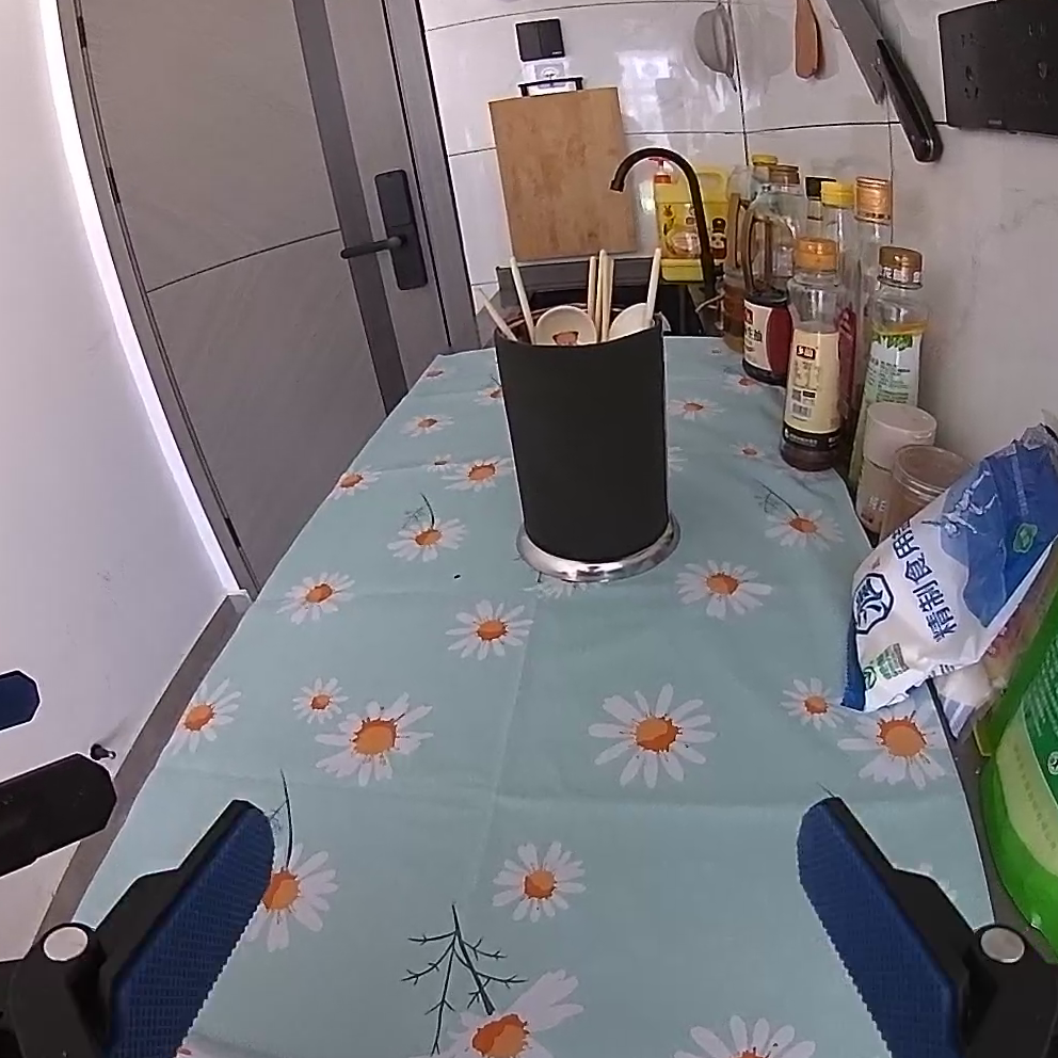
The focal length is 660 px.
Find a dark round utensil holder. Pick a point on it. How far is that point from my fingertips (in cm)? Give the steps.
Where the fingertips would meet: at (536, 809), depth ~ 12.9 cm
Dark round utensil holder: at (589, 437), depth ~ 38.7 cm
Forward = object depth - fingertip depth = 38.7 - 12.9 = 25.8 cm
Right of the fingertips ~ 3.4 cm
Down from the fingertips ~ -15.3 cm
Distance = sqrt(forward**2 + right**2 + down**2) = sqrt(25.8**2 + 3.4**2 + (-15.3)**2) = 30.2 cm
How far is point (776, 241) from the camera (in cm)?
58.6
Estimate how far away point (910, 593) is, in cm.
32.8
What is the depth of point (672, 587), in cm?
43.1
